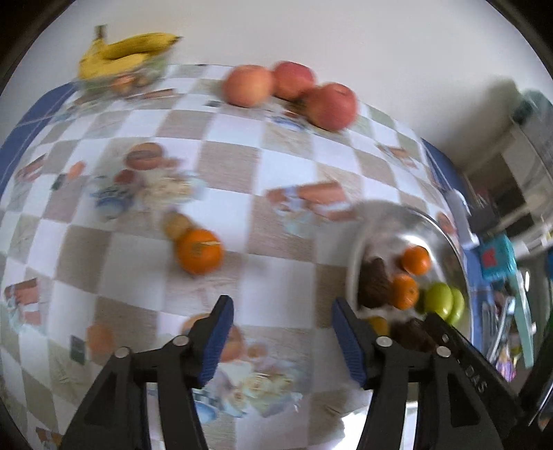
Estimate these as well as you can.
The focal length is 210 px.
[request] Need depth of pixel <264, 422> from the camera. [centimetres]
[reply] Estimated at 13.3 cm.
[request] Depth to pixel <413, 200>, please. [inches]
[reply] Somewhere near 10.6 in.
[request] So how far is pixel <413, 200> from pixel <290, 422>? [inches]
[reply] Somewhere around 12.7 in.
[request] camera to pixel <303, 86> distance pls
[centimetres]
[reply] Around 26.6 cm.
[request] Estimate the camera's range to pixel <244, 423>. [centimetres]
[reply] Roughly 12.8 cm from the viewpoint.
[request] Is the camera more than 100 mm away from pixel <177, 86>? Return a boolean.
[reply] True
